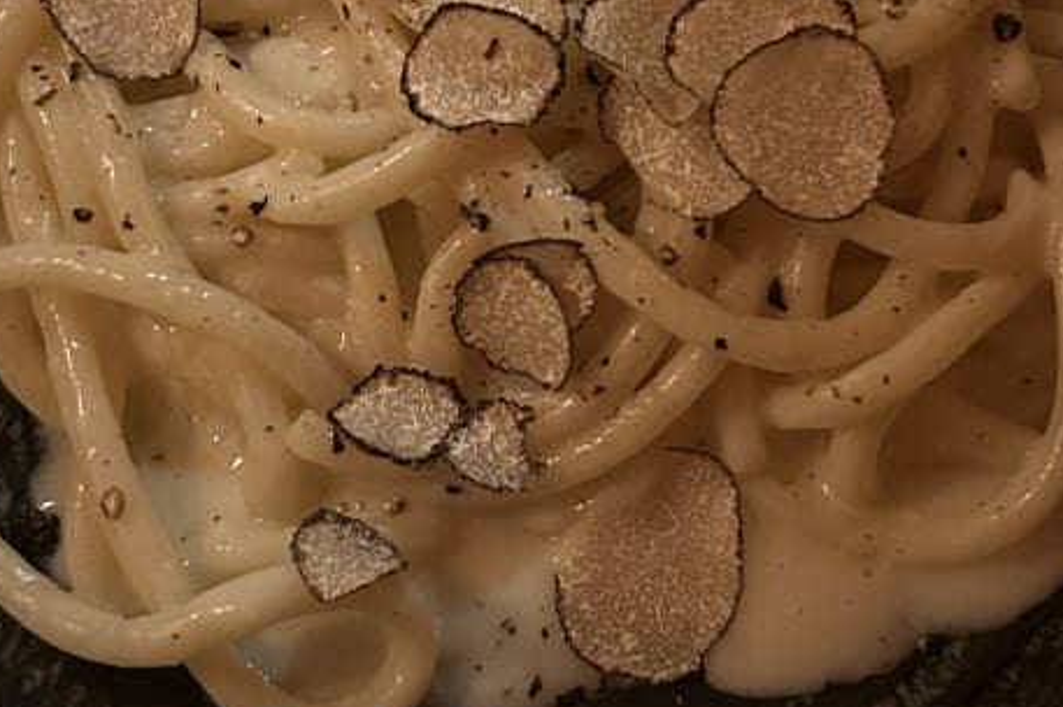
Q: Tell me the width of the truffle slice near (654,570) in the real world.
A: 2.4 centimetres
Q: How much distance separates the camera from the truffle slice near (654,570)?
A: 37.7 centimetres
